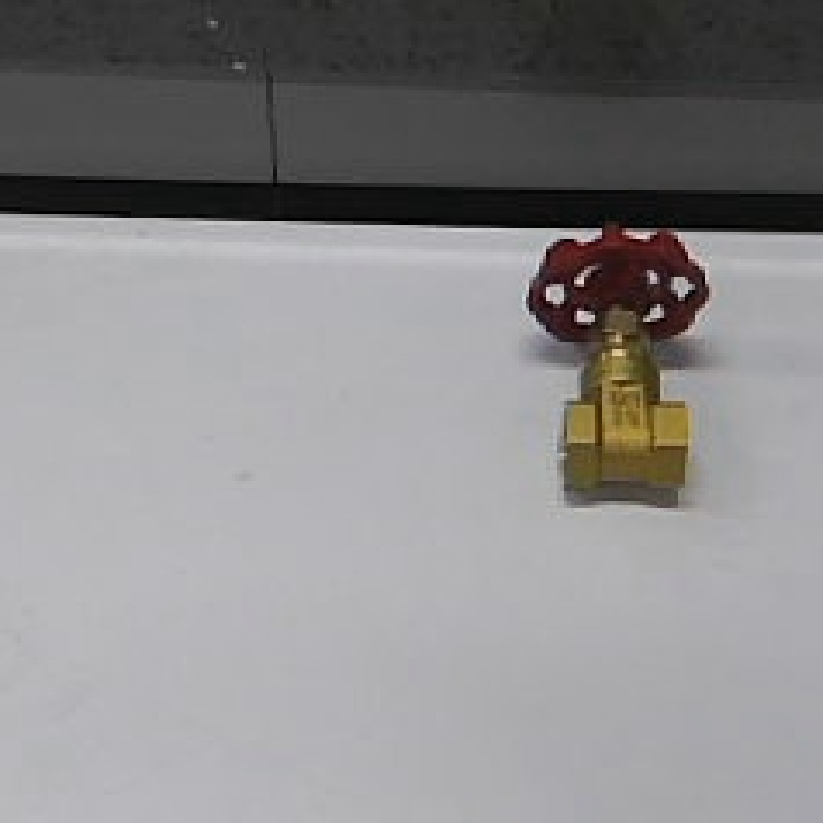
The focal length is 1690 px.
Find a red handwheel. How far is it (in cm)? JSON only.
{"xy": [651, 278], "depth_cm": 49.2}
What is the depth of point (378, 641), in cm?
44.0
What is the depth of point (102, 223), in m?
0.548
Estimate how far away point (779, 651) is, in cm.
44.0
